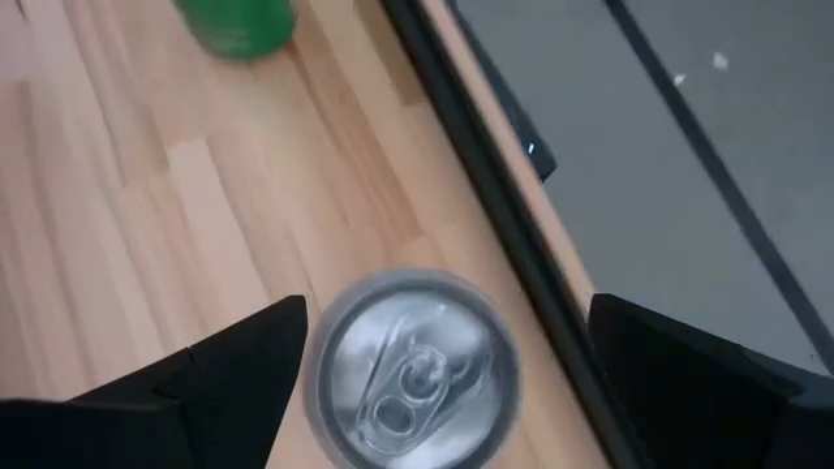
Input: What direction, left or right, puts the gripper in line with the silver-topped can?
Output: left
